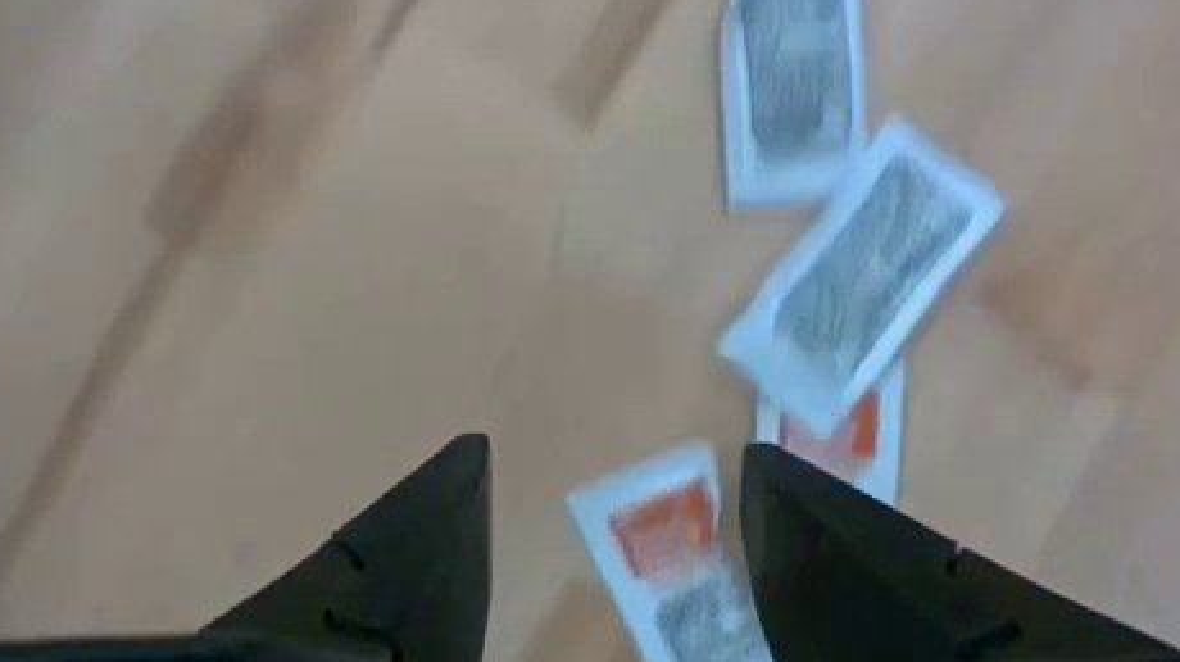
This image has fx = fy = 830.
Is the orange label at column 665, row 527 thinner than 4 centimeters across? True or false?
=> True
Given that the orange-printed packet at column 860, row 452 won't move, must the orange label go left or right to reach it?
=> Right
